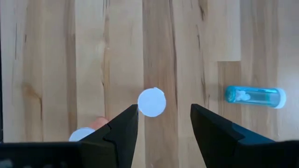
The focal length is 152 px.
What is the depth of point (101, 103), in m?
0.199
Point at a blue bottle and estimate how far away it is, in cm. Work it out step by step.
Position in the image: (254, 96)
Edge pixels: (224, 95), (285, 98)
Size in the image = √((285 − 224)² + (98 − 95)²) = 61 px
Actual size ≈ 8.2 cm
Distance = focal length × actual size ÷ size in the image = 152 × 8.2 ÷ 61 = 20.4 cm
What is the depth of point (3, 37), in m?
0.196
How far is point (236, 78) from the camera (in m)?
0.204
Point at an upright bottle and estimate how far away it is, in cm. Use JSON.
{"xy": [152, 102], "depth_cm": 13.5}
